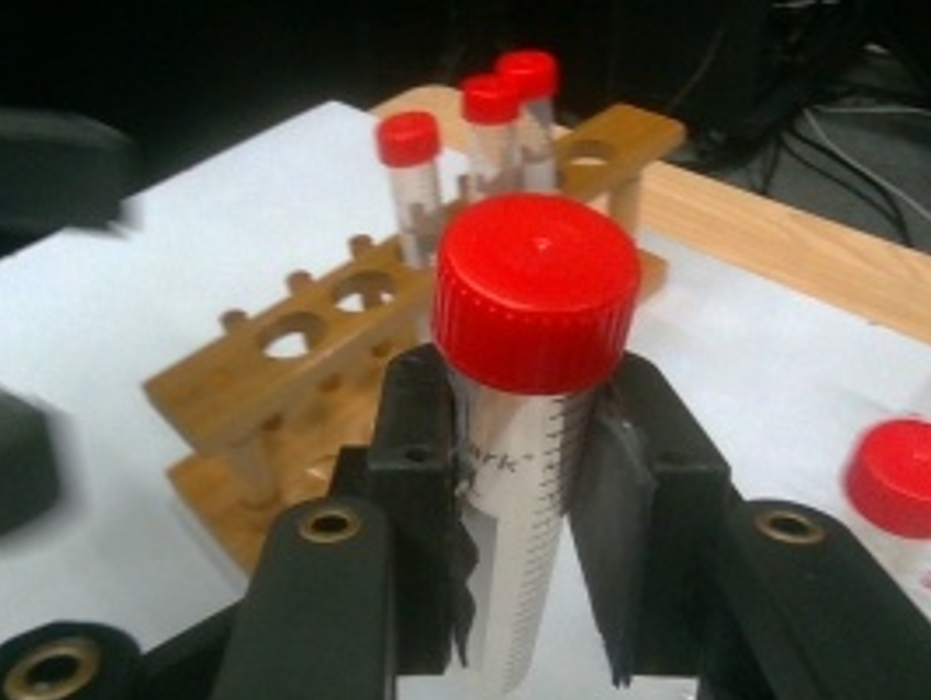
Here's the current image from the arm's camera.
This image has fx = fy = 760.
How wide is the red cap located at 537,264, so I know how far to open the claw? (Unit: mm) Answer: 16
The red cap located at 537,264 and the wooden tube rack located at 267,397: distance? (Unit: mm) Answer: 174
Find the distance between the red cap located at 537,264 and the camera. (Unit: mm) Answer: 63
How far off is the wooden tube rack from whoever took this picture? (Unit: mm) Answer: 226
